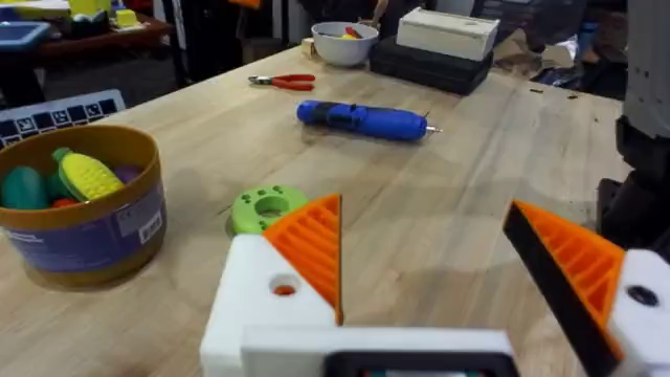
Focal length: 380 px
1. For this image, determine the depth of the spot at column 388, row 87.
787mm
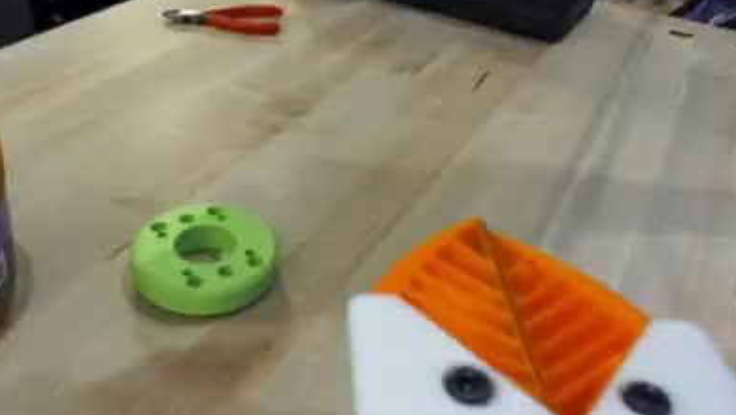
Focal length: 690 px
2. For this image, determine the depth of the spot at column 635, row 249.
487mm
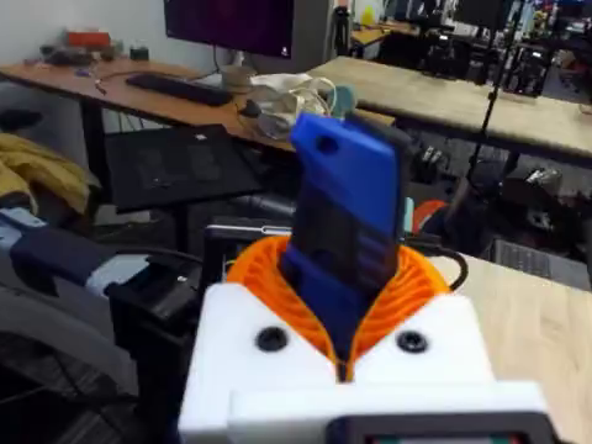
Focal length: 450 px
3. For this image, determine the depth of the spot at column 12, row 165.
1452mm
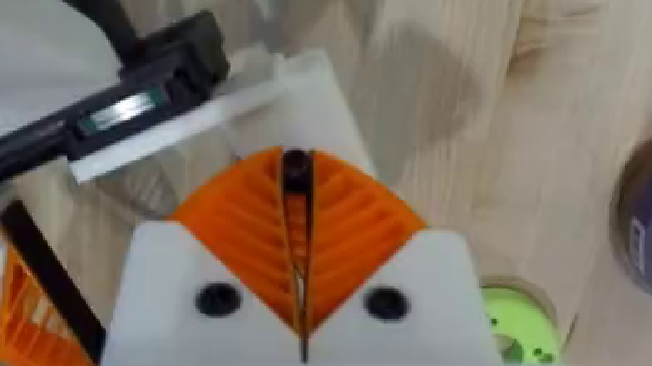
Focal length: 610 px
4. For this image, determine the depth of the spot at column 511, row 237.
422mm
